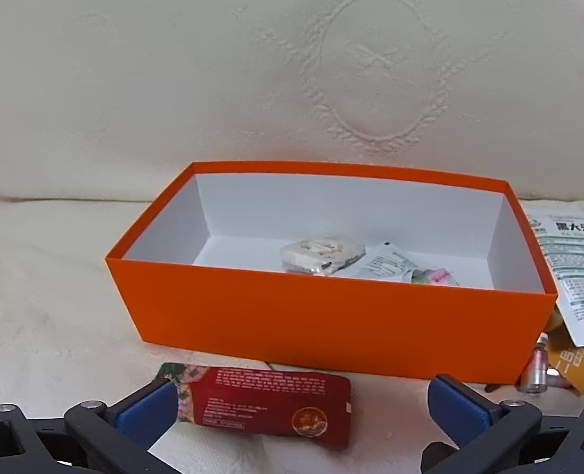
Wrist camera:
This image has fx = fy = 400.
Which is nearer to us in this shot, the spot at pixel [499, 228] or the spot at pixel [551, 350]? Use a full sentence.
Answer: Between the spot at pixel [499, 228] and the spot at pixel [551, 350], the one closer to the camera is the spot at pixel [551, 350].
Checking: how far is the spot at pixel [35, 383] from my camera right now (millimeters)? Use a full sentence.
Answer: The spot at pixel [35, 383] is at a depth of 292 mm.
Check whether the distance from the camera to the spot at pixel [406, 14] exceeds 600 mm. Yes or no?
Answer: no
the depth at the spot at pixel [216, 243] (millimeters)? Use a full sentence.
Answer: The camera's distance to the spot at pixel [216, 243] comes out to 443 mm.
